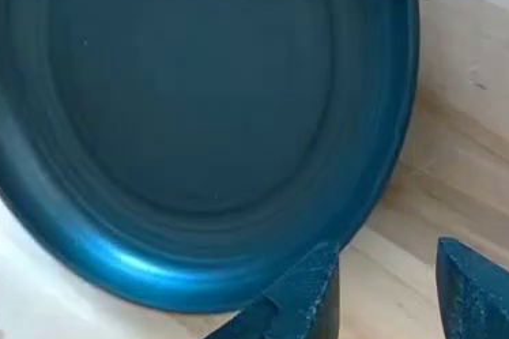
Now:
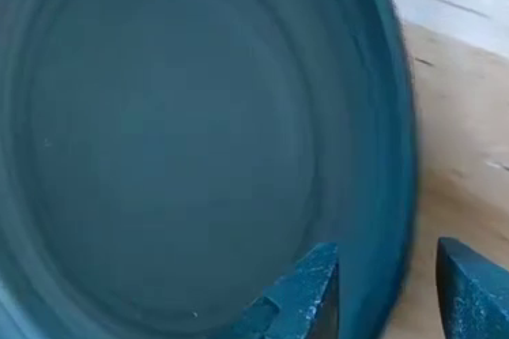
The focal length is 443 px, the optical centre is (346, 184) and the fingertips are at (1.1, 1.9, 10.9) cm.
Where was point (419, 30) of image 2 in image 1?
out of view
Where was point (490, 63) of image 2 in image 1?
[472, 1]
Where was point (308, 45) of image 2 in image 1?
out of view
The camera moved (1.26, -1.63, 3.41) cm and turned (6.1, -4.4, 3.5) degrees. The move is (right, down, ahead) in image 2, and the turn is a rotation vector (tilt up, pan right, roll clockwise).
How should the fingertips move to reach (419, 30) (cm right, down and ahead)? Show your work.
Match in image 1: out of view, so can't triangulate
Depth ≈ 11.3 cm
Right of the camera = (x − centre x) × depth ÷ focal length = (419 − 346) × 11.3 ÷ 443 = 1.9 cm
Down from the camera = (y − centre y) × depth ÷ focal length = (30 − 184) × 11.3 ÷ 443 = -3.9 cm
From the fingertips = (right, down, depth) − fingertips = (1.9, -3.9, 11.3) − (1.1, 1.9, 10.9) = (0.8, -5.8, 0.4) cm
Between the fingers? no
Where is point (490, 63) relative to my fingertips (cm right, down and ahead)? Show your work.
Match in image 1: (472, 1)
Lens distortion: small
With the camera's turn undone = (472, 1) rotated by (-6.1, 4.4, -3.5) degrees = (494, 42)
Parallax in y = 42 − 63 = -21 px
Pixels from centre = 42 − 184 = -142 px
Depth = (focal length × move down − pixels from centre × move ahead) ÷ parallax = (443 × (-1.63) − (-142) × 3.41) ÷ (-21) = (-722.09 − (-484.22)) ÷ (-21) = -237.87 ÷ (-21) = 11.3 cm
Right of the camera = (x − centre x) × depth ÷ focal length = (490 − 346) × 11.3 ÷ 443 = 3.7 cm
Down from the camera = (y − centre y) × depth ÷ focal length = (63 − 184) × 11.3 ÷ 443 = -3.1 cm
From the fingertips = (right, down, depth) − fingertips = (3.7, -3.1, 11.3) − (1.1, 1.9, 10.9) = (2.6, -5.0, 0.4) cm
Between the fingers? no
